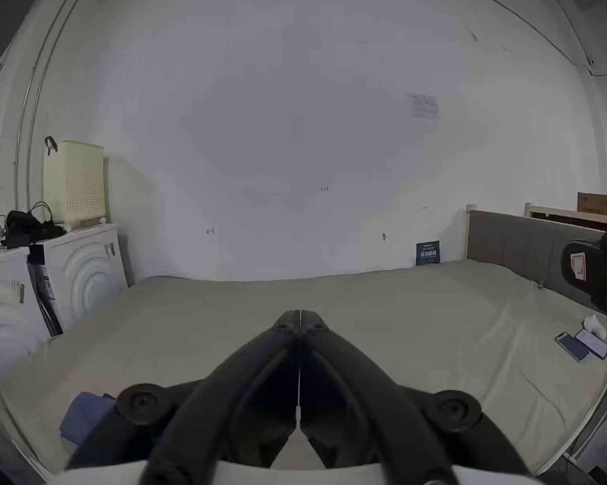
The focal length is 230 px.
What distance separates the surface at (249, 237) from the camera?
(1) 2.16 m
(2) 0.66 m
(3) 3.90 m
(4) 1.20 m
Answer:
4
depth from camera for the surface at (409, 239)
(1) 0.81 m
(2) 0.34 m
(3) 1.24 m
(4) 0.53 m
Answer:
3
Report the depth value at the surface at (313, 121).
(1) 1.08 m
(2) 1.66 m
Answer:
1
